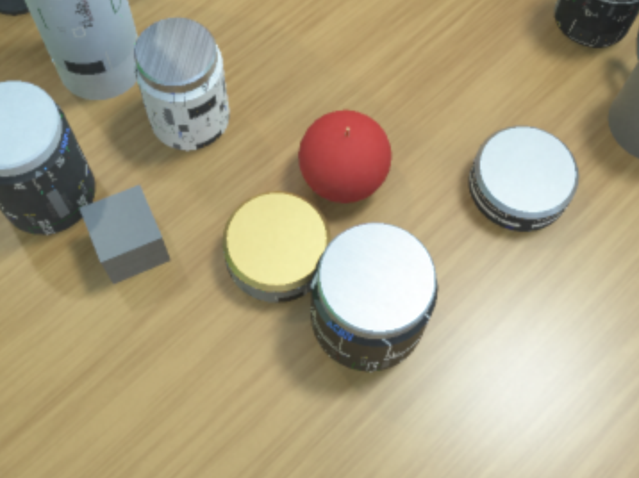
camera range to the surface at (334, 270) (centimetres): 59.7
lens-to-can near (523, 179) distance (centimetres): 69.5
the surface at (31, 129) compared to the surface at (504, 132), nearer: surface at (31, 129)
the surface at (149, 266) or the surface at (341, 316) farther away: surface at (149, 266)
depth at the block near (125, 234) (centimetres): 65.4
the surface at (384, 364) depth value (centimetres): 64.7
the surface at (352, 166) depth value (centimetres): 66.5
